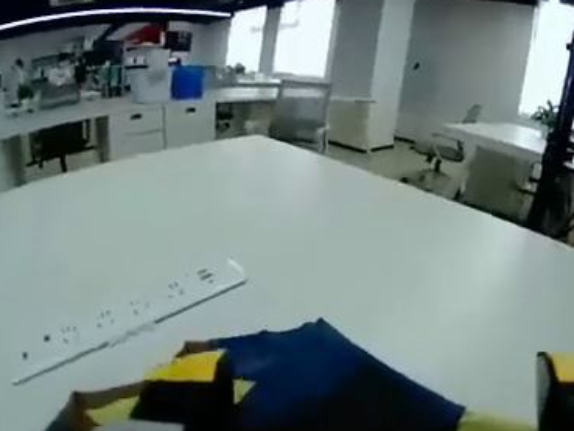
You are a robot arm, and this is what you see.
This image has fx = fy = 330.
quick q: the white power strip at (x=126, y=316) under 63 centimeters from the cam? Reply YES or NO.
YES
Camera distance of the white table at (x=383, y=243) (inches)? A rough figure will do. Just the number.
17
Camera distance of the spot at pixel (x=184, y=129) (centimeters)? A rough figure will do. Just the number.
222
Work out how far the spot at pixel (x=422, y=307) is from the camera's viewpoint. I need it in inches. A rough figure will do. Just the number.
12
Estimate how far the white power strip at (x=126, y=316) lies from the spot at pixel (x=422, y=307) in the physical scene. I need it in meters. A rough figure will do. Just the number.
0.30
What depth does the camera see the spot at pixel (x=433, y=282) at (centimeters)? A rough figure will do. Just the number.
35
